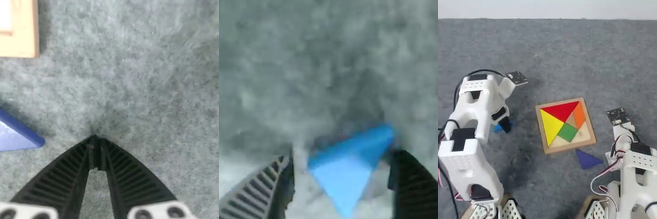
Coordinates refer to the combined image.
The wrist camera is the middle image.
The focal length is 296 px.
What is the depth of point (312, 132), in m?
0.120
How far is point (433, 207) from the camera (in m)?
0.092
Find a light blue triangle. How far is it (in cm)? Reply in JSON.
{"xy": [347, 171], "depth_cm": 11.9}
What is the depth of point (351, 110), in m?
0.116
